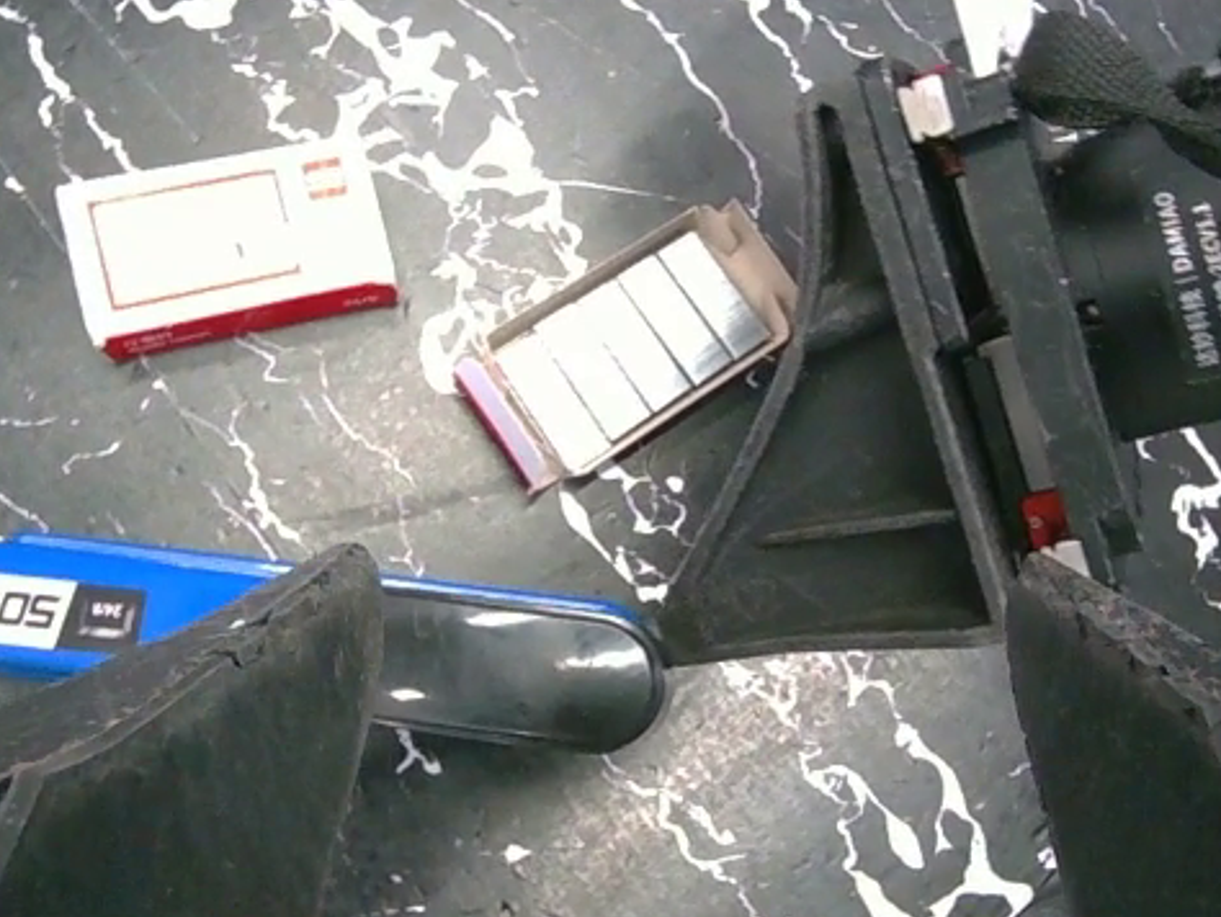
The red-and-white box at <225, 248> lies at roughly 0.257 m from the camera.
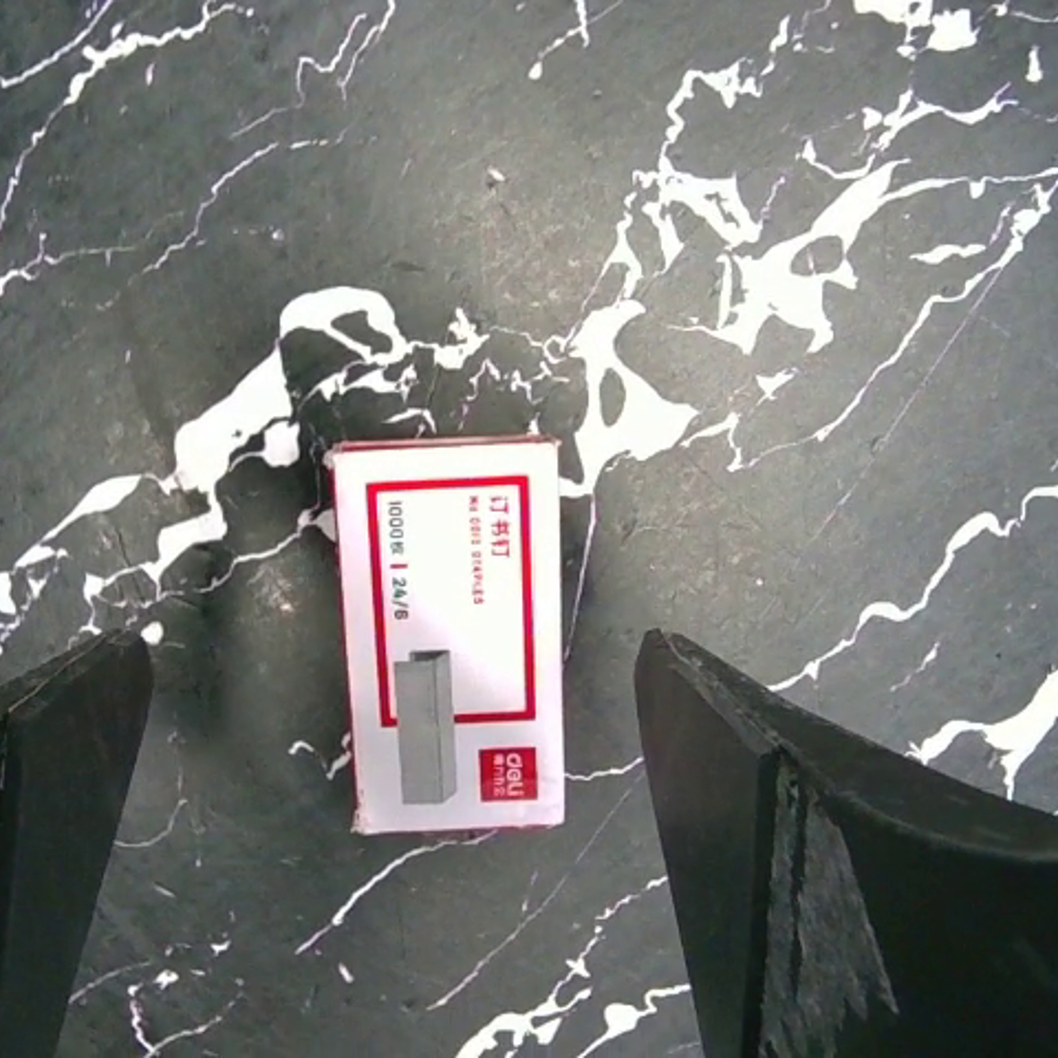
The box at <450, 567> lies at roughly 0.161 m from the camera.
